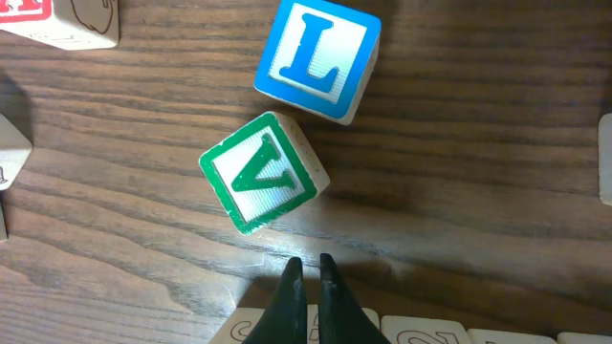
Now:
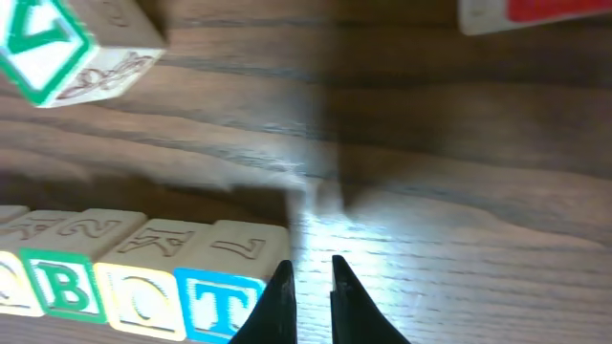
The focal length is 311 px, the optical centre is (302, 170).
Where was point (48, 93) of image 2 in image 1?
[259, 224]
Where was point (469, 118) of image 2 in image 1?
out of view
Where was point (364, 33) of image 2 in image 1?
[513, 193]
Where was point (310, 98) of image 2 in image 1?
[457, 240]
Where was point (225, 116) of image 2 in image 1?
[372, 245]
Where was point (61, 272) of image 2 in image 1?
out of view
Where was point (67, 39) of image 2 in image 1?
[290, 186]
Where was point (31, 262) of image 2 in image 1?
out of view
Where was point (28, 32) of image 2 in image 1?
[257, 176]
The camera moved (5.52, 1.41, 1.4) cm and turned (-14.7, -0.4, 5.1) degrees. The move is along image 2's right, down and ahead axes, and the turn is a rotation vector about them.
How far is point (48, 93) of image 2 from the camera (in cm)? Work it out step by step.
In image 1: (259, 224)
Lens distortion: small
Without the rotation = (259, 224) rotated by (14.7, 0.4, -5.1) degrees = (263, 147)
Disparity in x = 263 − 48 = 215 px
Pixels from centre = 263 − 302 = -39 px
Depth = (focal length × move right − pixels from centre × move ahead) / disparity = (311 × 5.52 − (-39) × 1.4) / 215 = (1716.72 − (-54.6)) / 215 = 1771.32 / 215 = 8.2 cm
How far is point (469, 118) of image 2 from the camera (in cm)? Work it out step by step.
In image 1: out of view, so can't triangulate
Estimated depth ≈ 9.2 cm
